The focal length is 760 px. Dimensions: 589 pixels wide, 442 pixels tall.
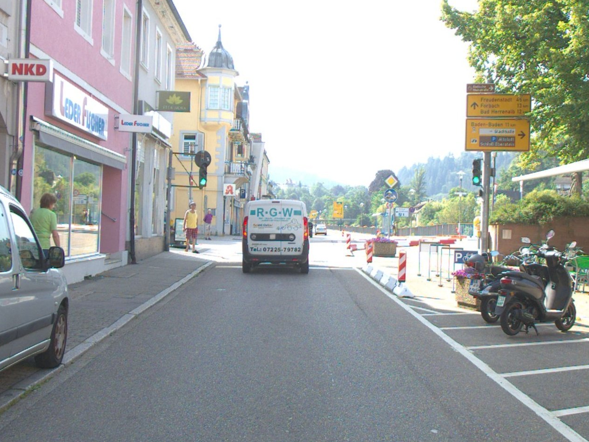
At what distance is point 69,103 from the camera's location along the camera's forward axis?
45.2 feet

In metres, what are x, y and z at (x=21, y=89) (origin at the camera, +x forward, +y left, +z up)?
(11.33, 4.11, 1.89)

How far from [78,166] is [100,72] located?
2.42 meters

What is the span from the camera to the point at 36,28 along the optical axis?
1225 cm

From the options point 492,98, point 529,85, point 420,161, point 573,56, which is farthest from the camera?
point 420,161

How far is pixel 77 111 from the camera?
14.5 metres

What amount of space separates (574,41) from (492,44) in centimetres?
419

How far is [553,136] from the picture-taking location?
90.4 feet

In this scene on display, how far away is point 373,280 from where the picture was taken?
58.8ft

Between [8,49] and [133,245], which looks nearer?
[8,49]

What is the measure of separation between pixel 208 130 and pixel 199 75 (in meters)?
3.62

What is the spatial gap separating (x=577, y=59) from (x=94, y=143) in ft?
40.8

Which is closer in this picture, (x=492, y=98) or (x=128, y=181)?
(x=128, y=181)

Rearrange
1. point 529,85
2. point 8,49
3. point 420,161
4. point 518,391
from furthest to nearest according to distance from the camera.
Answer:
point 420,161, point 529,85, point 8,49, point 518,391

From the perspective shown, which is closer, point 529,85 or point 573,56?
point 573,56

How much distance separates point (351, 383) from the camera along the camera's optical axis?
22.8ft

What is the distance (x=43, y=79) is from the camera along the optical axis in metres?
10.9

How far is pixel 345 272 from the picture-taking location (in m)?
20.1

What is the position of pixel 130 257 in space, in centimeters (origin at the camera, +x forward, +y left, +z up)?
(2026, 442, -93)

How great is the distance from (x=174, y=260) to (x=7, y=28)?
1202 centimetres

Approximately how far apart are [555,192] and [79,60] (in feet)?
58.7

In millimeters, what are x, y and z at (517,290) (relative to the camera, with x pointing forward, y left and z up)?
(9913, -2903, -862)

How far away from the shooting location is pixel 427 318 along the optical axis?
1141cm
